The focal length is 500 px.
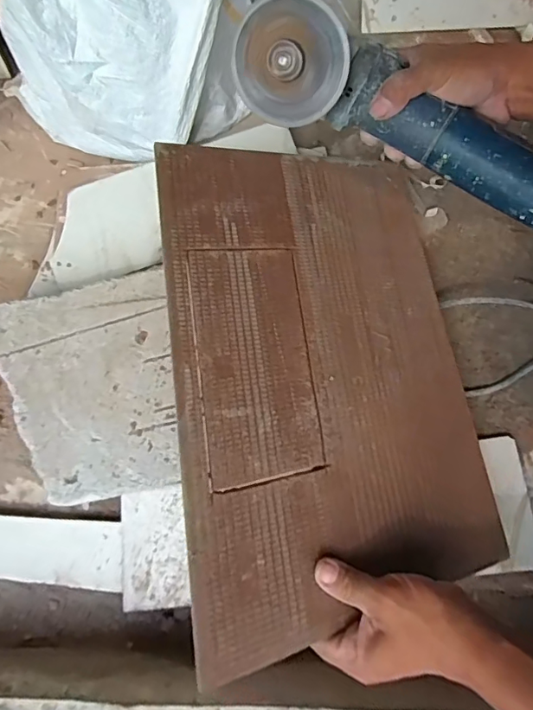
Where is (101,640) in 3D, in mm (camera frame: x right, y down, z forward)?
(-154, 252, 575)

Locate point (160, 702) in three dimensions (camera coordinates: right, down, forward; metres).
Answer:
(-0.079, 0.251, 0.477)

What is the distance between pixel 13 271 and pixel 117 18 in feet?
1.066

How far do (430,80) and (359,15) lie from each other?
38.8cm

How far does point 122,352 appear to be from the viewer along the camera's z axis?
0.503 m

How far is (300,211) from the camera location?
46.7 cm

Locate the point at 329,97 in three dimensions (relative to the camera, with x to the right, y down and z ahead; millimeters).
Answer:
(48, -198, 338)

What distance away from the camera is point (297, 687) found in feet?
1.520

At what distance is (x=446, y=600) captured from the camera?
16.04 inches

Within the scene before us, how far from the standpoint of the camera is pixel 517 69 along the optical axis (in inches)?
12.31

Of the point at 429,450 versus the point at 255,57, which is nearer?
the point at 255,57

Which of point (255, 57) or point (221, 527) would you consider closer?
point (255, 57)

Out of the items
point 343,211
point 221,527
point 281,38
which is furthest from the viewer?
point 343,211

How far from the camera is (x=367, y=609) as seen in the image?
41.5cm

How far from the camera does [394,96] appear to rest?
32.0 centimetres

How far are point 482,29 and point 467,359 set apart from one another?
0.436 m

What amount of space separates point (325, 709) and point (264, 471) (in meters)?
0.185

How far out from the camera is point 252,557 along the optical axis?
1.357 ft

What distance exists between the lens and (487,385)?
1.802ft

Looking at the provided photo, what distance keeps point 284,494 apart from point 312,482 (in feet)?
0.085

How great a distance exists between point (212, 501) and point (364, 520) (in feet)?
0.431

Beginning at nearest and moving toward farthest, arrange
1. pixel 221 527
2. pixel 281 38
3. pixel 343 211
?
pixel 281 38 < pixel 221 527 < pixel 343 211
